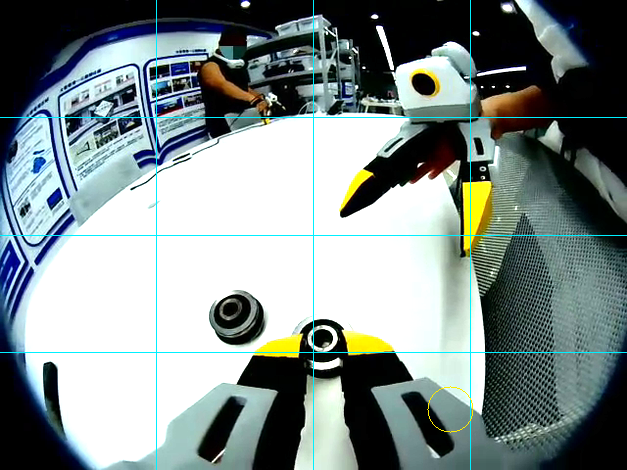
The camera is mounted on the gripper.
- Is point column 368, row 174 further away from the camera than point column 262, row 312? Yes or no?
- yes
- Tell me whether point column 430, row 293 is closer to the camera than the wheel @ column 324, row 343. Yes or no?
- no
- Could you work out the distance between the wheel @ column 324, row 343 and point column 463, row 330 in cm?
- 11.4cm
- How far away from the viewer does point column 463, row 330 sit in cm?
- 12.5cm
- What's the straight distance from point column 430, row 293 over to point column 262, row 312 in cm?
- 14.3cm
